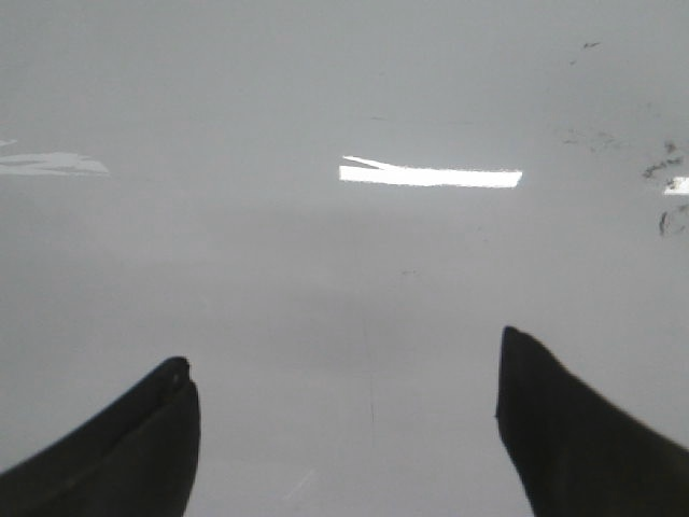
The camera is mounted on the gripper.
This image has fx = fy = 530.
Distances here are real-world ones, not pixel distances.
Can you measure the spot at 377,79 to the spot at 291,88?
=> Approximately 5.6 centimetres
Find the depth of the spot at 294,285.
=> Approximately 35.1 centimetres
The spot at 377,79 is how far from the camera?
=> Approximately 33.9 centimetres
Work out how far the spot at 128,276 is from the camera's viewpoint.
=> Approximately 36.1 centimetres
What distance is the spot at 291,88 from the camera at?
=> Approximately 34.4 centimetres
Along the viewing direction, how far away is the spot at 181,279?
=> Approximately 35.7 centimetres
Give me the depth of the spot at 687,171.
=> Approximately 33.0 centimetres
